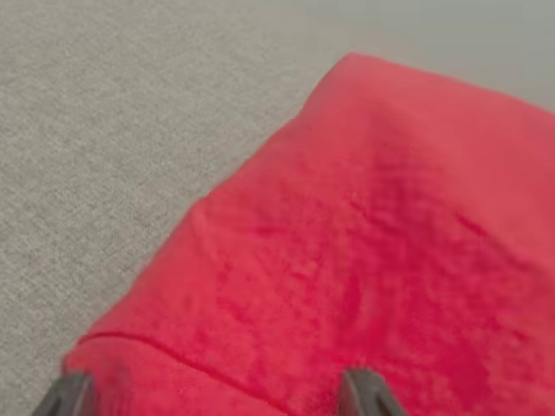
Q: What's the z-distance of point (44, 91) from the camera (cm)?
A: 21.1
Q: What is the Euclidean distance between point (308, 356) and point (44, 91) (cm)?
A: 15.3
Q: Which of these is closer to the viewer: point (63, 171) or point (308, 356)?
A: point (308, 356)
